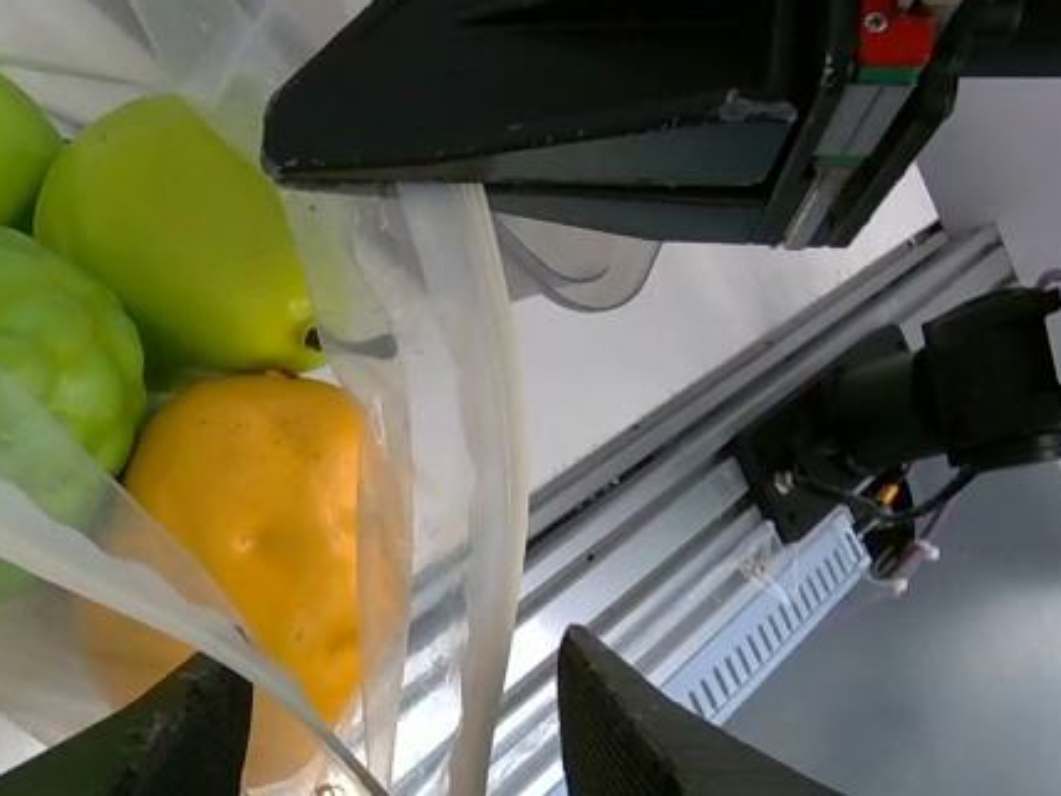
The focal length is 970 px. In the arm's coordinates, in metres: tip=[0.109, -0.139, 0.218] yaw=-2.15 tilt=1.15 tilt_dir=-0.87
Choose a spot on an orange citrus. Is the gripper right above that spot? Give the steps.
Orange citrus: pixel (261, 521)
Where the gripper would land: (75, 674)
Error right in the image ~ -0.008 m, after correcting for the viewing angle (in raw pixels, the point is right of the landing spot)
Error up in the image ~ 0.023 m
Image right, in the arm's axes = (cos(yaw), sin(yaw)) = (cos(-2.15), sin(-2.15)) = (-0.547, -0.837)
Image up, in the arm's axes = (-sin(yaw), cos(yaw)) = (0.837, -0.547)
Move = error right * image right + error up * image up = -0.008 * (-0.547, -0.837) + 0.023 * (0.837, -0.547) = (0.024, -0.006) m
Target = tip + move = (0.109, -0.139) + (0.024, -0.006) = (0.133, -0.145) m
Length of the move = sqrt(0.024**2 + (-0.006)**2) = 0.025 m
Lined up (within 0.02 m)? 0.025 >= 0.02, so no
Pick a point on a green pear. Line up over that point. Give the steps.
Green pear: pixel (174, 231)
Where the gripper would land: (75, 674)
Error right in the image ~ -0.022 m, after correcting for the viewing angle (in raw pixels, the point is right of the landing spot)
Error up in the image ~ 0.083 m
Image right, in the arm's axes = (cos(yaw), sin(yaw)) = (cos(-2.15), sin(-2.15)) = (-0.547, -0.837)
Image up, in the arm's axes = (-sin(yaw), cos(yaw)) = (0.837, -0.547)
Move = error right * image right + error up * image up = -0.022 * (-0.547, -0.837) + 0.083 * (0.837, -0.547) = (0.082, -0.027) m
Target = tip + move = (0.109, -0.139) + (0.082, -0.027) = (0.191, -0.166) m
Length of the move = sqrt(0.082**2 + (-0.027)**2) = 0.086 m
Already lined up (within 0.02 m)? 0.086 >= 0.02, so no
